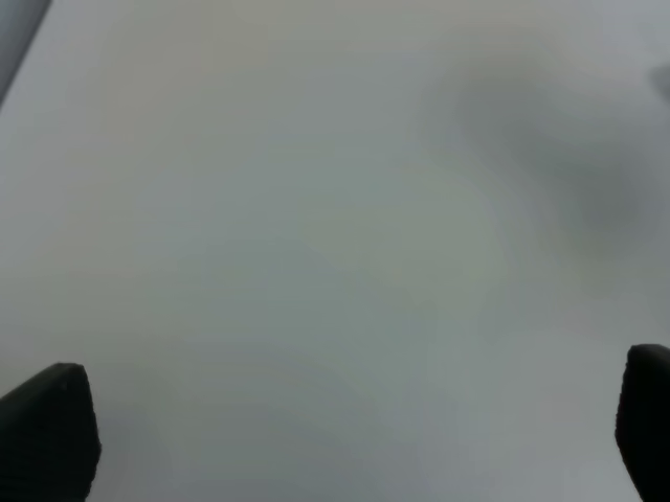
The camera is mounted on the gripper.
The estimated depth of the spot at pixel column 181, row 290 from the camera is 39.0 cm.
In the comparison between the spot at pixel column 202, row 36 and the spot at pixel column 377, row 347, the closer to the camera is the spot at pixel column 377, row 347.
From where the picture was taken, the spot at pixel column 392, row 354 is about 37.6 cm away.
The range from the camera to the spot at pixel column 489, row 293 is 39.9 cm.
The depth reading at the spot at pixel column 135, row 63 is 47.4 cm.
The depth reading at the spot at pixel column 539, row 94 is 48.5 cm.
